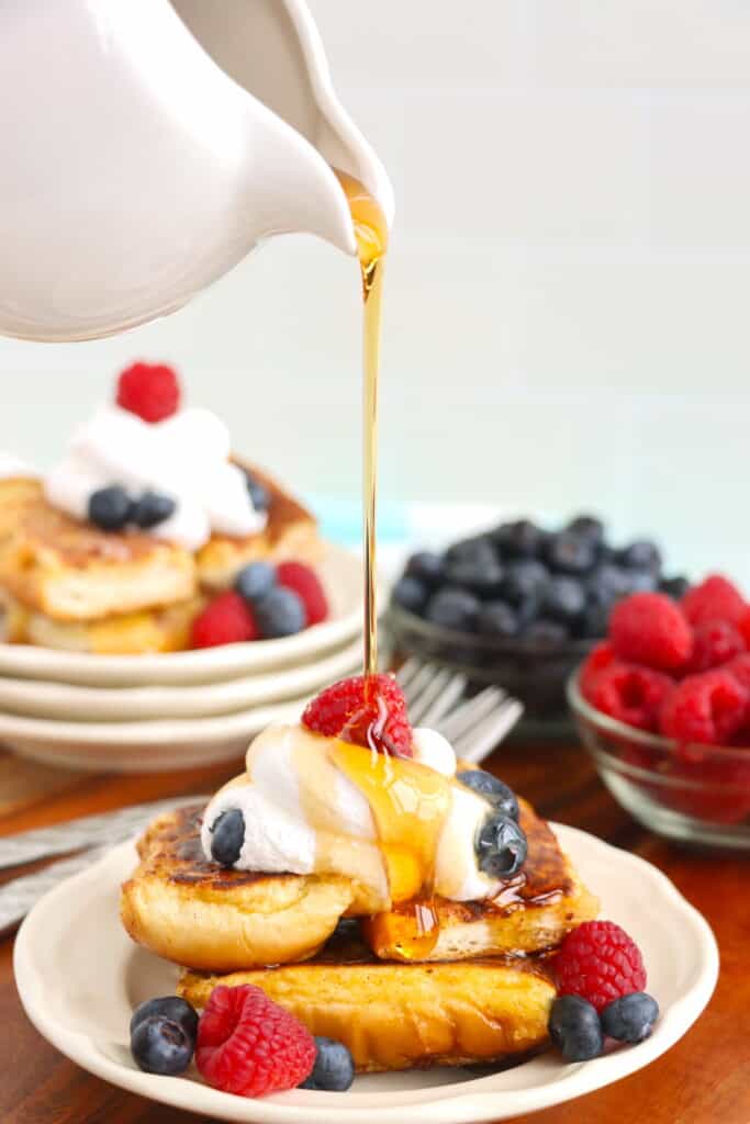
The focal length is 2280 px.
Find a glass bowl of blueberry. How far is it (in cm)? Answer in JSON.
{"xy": [521, 605], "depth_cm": 84.5}
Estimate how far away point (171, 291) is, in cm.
53.9
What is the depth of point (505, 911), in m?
0.57
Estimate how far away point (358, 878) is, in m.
0.57
